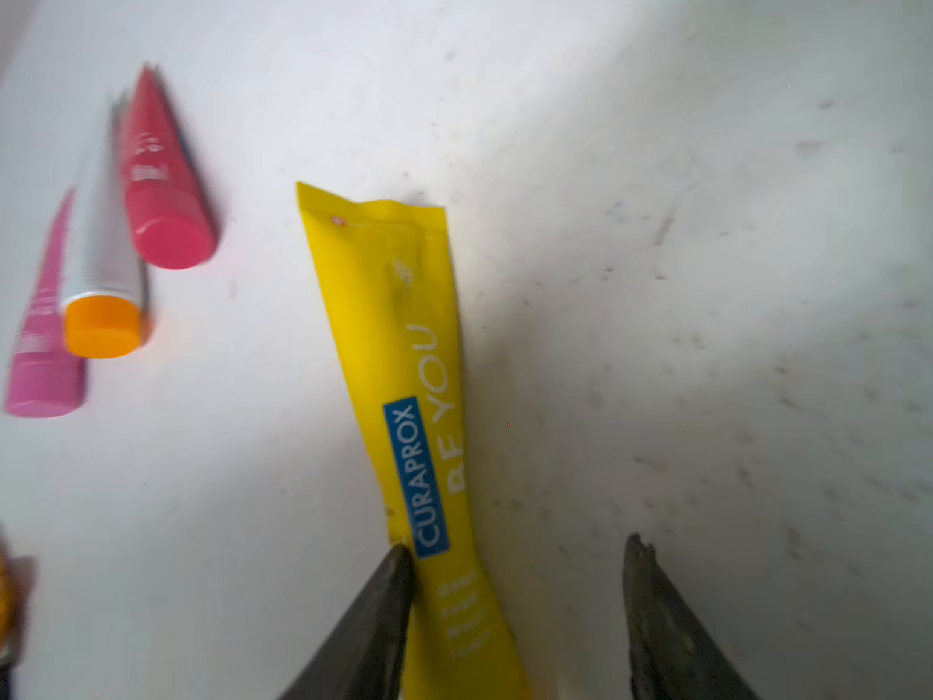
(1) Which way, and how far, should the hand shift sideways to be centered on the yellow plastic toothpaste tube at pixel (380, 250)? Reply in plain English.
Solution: I'd say 1.4 inches left.
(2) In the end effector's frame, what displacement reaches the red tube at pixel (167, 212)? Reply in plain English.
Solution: Move 5.6 inches left, 2.1 inches up and 4.2 inches forward.
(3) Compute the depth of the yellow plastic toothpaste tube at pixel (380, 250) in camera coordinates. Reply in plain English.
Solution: Depth: 4.2 inches.
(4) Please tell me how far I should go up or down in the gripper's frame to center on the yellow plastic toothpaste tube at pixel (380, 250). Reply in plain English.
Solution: Should be 2.3 inches up.
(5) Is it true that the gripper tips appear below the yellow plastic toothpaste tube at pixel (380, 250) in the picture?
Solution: Yes.
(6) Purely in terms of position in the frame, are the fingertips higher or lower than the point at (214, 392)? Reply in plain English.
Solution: In the frame, the fingertips appear lower than the point at (214, 392).
